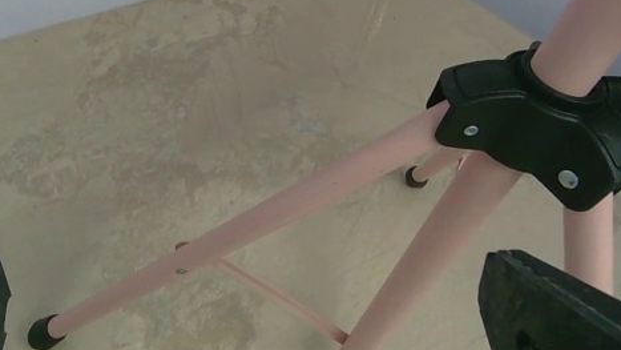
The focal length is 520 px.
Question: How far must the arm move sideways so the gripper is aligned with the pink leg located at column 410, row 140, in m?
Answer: 0.058 meters to the right

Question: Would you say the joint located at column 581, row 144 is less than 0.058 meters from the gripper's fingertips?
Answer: no

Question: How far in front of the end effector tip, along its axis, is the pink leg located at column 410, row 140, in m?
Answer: roughly 0.085 meters

